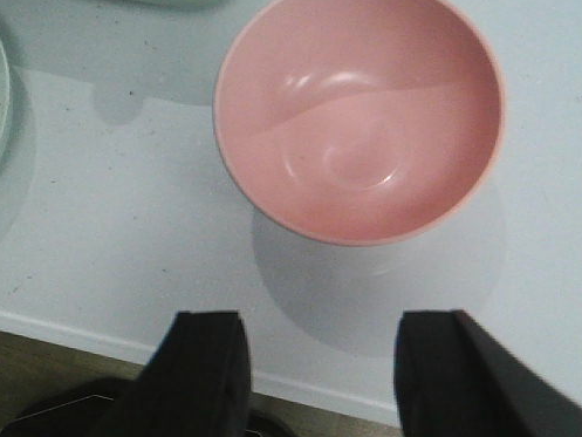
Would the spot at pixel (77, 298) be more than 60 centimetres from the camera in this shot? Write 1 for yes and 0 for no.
0
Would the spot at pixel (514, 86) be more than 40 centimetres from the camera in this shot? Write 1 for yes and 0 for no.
0
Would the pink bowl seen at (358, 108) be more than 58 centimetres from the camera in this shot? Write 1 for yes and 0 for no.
0
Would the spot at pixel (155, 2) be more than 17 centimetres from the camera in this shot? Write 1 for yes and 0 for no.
1
